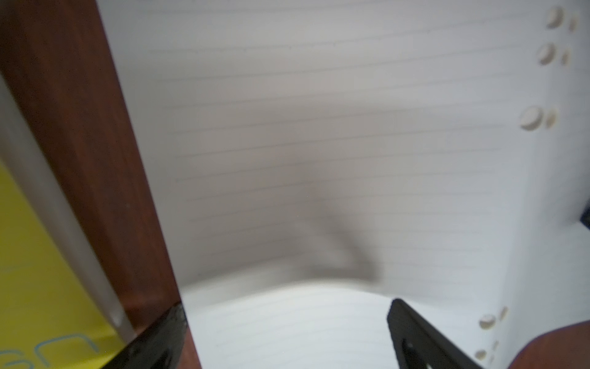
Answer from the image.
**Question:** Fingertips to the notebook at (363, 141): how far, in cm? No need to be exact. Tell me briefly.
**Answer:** The Euclidean distance from the gripper fingertips to the notebook at (363, 141) is 7 cm.

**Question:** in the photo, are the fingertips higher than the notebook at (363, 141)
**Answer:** No.

